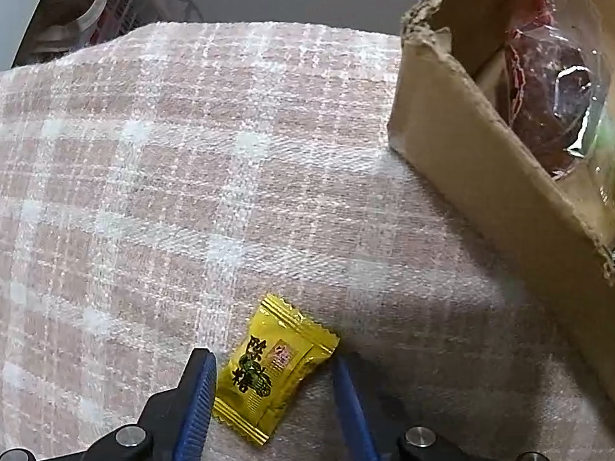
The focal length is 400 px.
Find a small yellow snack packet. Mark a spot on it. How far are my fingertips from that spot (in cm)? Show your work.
Where the fingertips would meet: pixel (274, 371), depth ≈ 12.9 cm
Small yellow snack packet: pixel (281, 349), depth ≈ 11.7 cm
Forward = object depth − fingertip depth = 11.7 − 12.9 = -1.2 cm
Right of the fingertips ≈ 0.2 cm
Down from the fingertips ≈ -1.0 cm
Straight-line distance = √(forward² + right² + down²) = √((-1.2)² + 0.2² + (-1.0)²) = 1.6 cm
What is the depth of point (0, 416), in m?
0.138
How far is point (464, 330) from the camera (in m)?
0.104
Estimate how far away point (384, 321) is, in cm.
11.0
